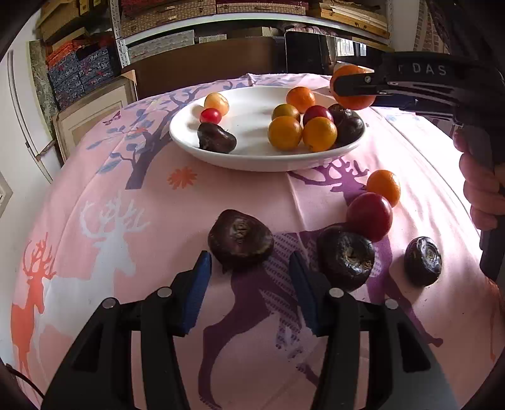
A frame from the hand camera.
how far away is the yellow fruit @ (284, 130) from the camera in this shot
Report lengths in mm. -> Depth: 181 mm.
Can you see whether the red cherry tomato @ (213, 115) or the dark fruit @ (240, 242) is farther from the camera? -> The farther one is the red cherry tomato.
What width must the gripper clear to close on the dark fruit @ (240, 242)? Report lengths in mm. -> 38 mm, roughly.
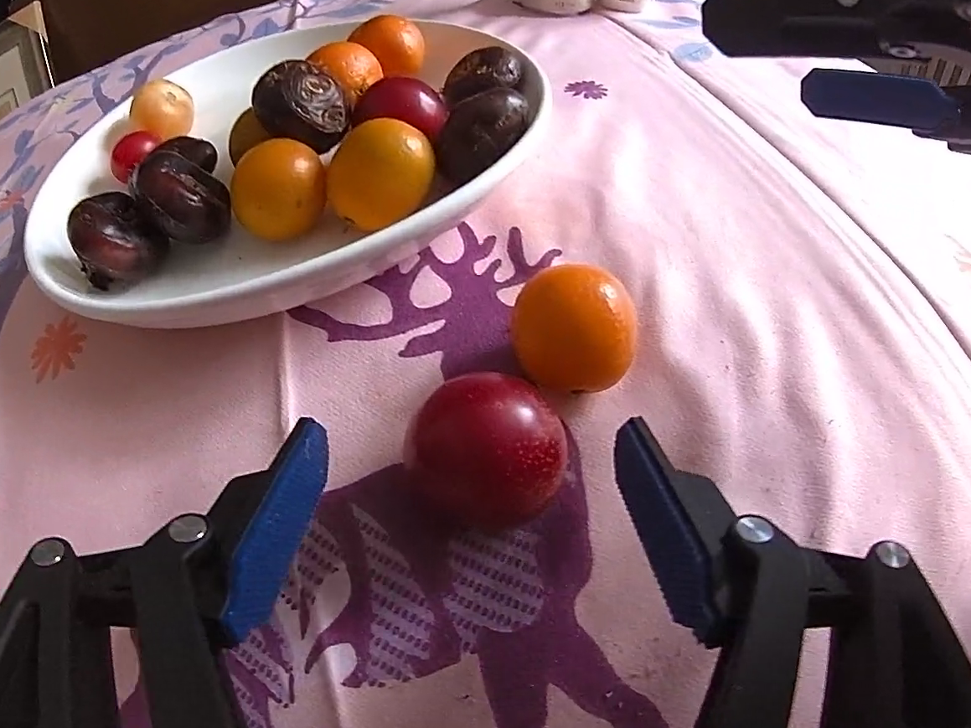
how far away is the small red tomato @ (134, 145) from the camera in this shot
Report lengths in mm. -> Depth: 216 mm.
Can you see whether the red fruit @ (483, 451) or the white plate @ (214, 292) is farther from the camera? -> The farther one is the white plate.
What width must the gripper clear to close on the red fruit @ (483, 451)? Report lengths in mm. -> 36 mm, roughly.
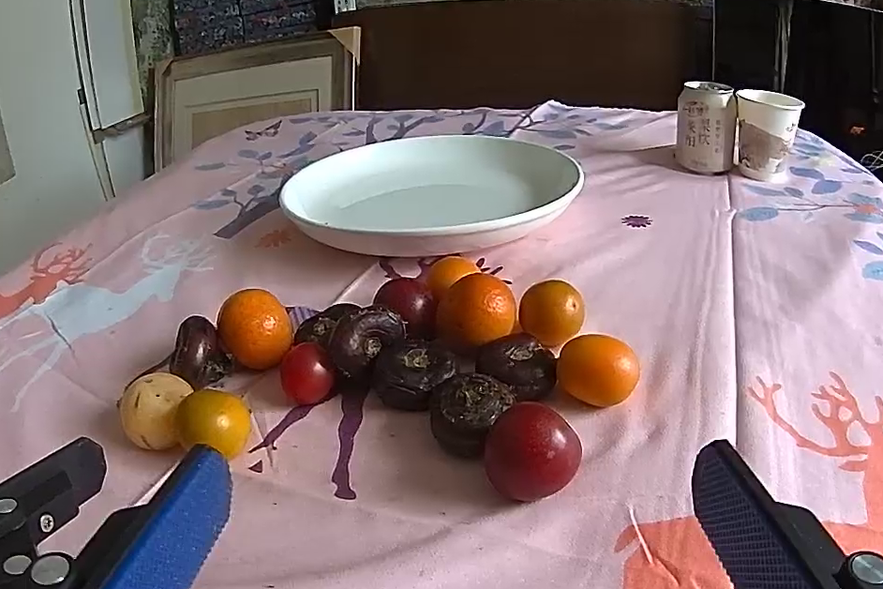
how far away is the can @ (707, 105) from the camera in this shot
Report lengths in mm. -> Depth: 526 mm.
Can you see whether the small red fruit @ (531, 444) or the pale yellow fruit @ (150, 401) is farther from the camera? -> The farther one is the pale yellow fruit.
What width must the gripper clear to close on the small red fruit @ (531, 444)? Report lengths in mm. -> 39 mm, roughly.
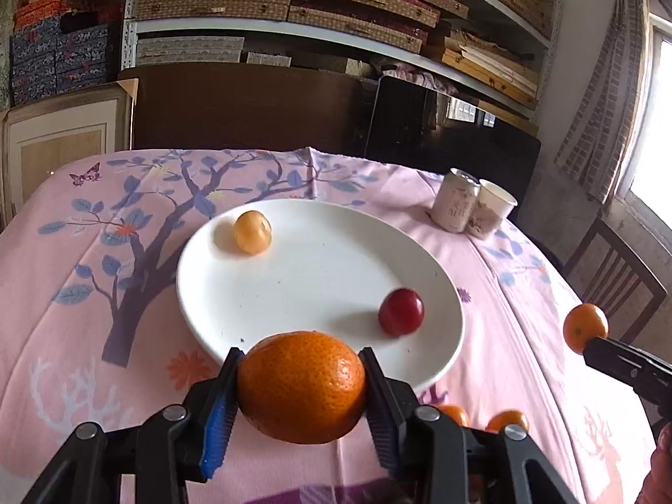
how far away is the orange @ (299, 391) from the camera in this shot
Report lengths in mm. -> Depth: 86 mm.
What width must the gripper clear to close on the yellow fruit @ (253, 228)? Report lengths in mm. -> 36 mm, roughly.
